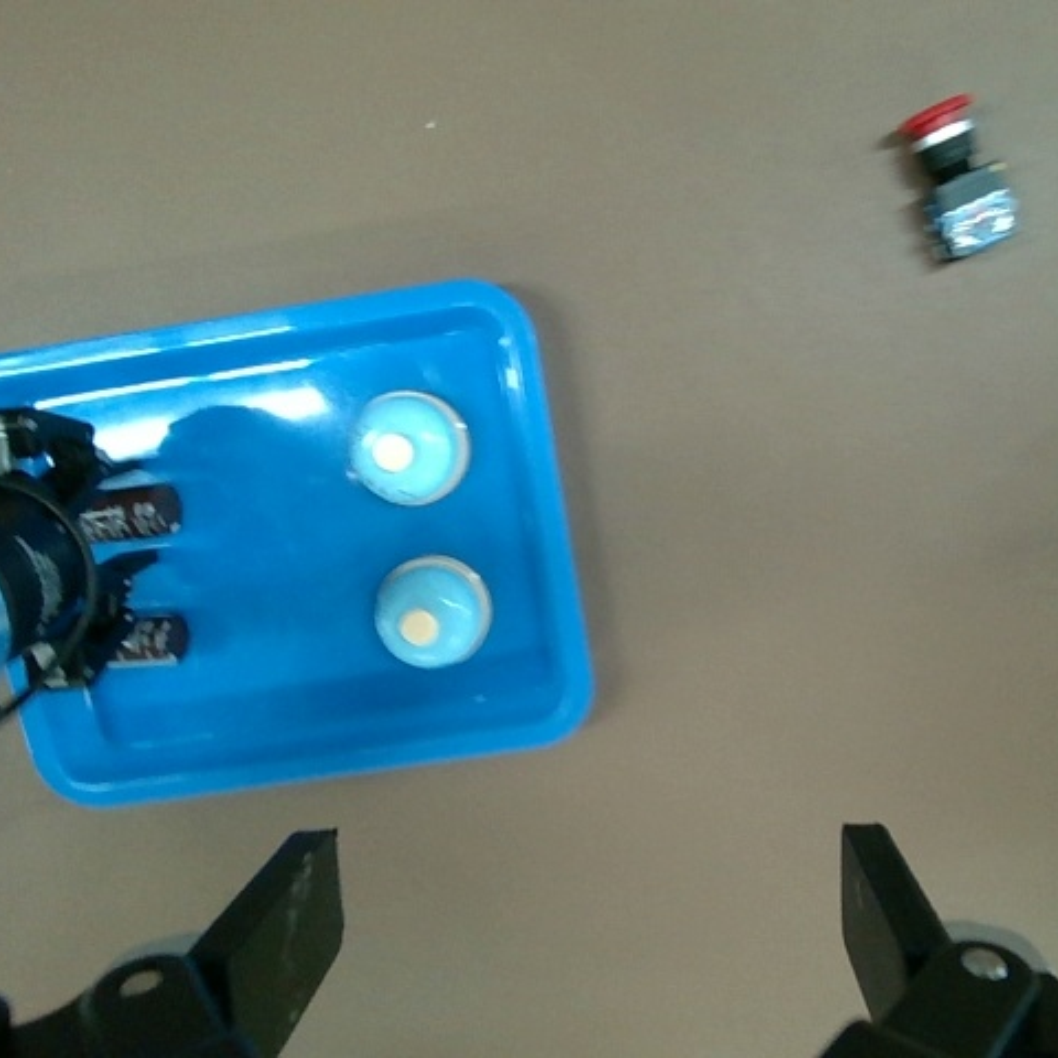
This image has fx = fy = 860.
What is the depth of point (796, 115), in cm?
46.5
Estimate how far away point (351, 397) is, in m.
0.489
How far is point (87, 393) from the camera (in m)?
0.488
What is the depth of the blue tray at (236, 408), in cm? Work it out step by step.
Real size ≈ 26.4 cm
Edge pixels: (229, 321), (304, 778)
Size in the image = √((304 - 229)² + (778 - 321)²) = 463 px
Depth = focal length · real size / size in the image = 860 · 26.4 / 463 = 49.0 cm
